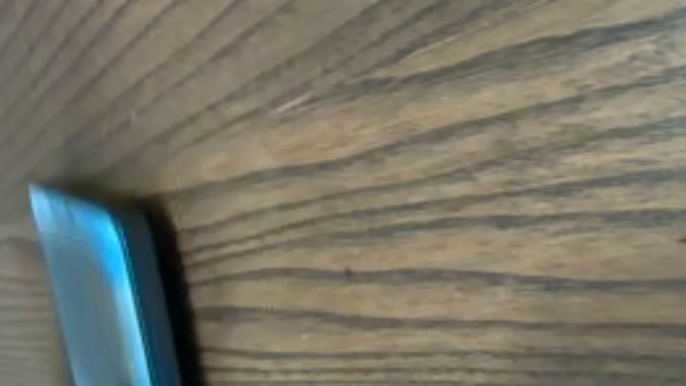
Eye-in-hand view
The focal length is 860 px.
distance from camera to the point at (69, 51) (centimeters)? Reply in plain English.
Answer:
The depth of the point at (69, 51) is 25.1 centimeters.
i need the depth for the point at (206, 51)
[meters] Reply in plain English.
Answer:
The camera sees the point at (206, 51) at a depth of 0.197 meters.
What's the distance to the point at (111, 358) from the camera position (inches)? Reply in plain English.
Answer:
In camera coordinates, the point at (111, 358) has a depth of 10.2 inches.
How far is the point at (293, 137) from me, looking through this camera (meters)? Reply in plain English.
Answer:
The depth of the point at (293, 137) is 0.179 meters.
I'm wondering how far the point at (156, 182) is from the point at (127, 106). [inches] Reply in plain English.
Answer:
Between the point at (127, 106) and the point at (156, 182), the distance is 0.8 inches.
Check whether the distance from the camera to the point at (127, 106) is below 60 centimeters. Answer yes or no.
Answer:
Yes.
